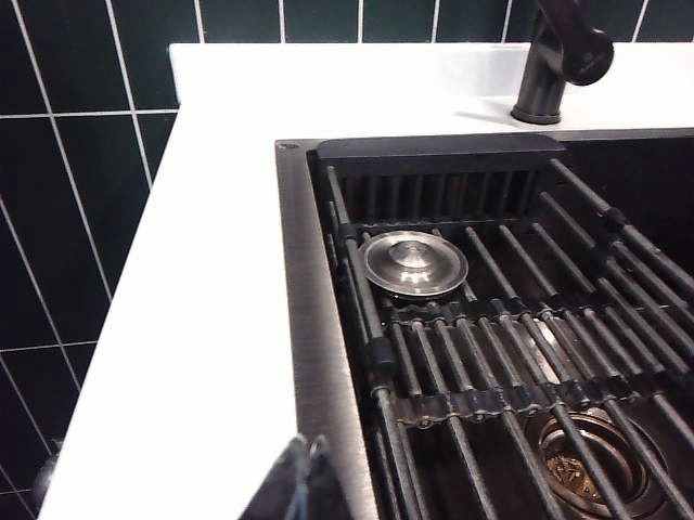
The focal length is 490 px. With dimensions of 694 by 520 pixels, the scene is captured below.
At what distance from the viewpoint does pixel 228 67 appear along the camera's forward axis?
485 millimetres

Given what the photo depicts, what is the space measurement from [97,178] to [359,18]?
31.6 centimetres

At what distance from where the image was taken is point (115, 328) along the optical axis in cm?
22.9

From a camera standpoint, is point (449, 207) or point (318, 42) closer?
point (449, 207)

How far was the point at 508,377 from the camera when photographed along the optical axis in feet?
0.993

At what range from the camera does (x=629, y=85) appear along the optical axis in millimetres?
565

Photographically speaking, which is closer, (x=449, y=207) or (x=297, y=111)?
(x=449, y=207)

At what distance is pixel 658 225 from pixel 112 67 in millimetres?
561

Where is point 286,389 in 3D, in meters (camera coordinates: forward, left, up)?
(0.202, 0.028, -0.053)

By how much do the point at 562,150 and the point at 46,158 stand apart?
0.495 m

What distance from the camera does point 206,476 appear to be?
17.0 centimetres

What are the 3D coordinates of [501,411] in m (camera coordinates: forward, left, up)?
(0.280, -0.082, -0.085)

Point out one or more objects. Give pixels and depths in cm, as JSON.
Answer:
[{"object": "round metal drain cover", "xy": [413, 264], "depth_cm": 36.7}, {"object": "racks", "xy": [511, 368], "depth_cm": 30.5}]

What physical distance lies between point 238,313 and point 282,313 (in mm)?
21

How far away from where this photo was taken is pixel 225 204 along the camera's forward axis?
12.96 inches

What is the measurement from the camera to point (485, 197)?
0.432 metres

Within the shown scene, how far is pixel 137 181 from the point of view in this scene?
530mm

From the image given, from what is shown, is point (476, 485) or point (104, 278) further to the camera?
point (104, 278)
